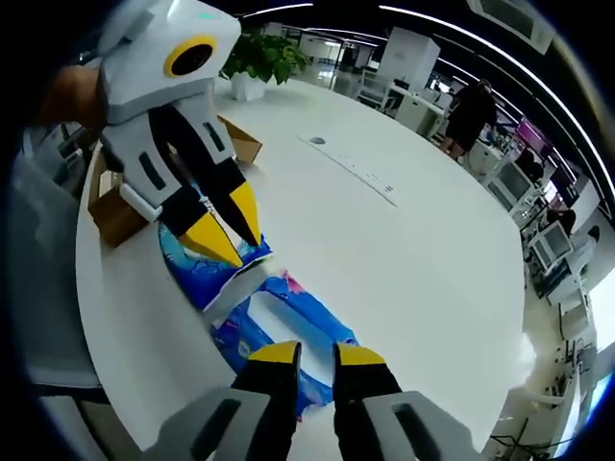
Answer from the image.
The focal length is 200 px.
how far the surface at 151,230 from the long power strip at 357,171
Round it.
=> 41 cm
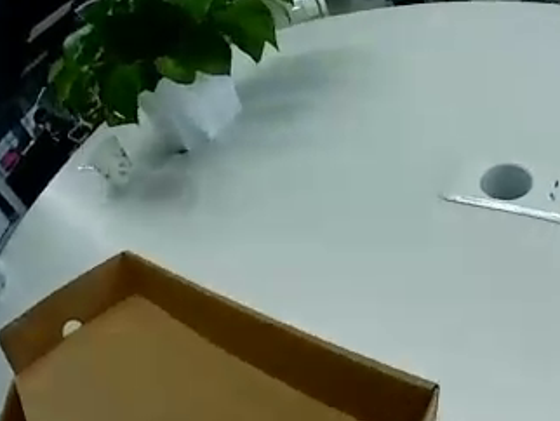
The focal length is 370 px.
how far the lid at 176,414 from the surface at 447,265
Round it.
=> 20 cm
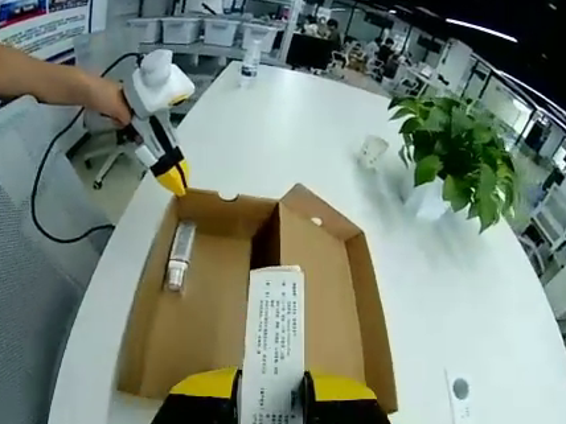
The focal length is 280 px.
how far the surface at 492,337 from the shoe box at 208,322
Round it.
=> 56 cm
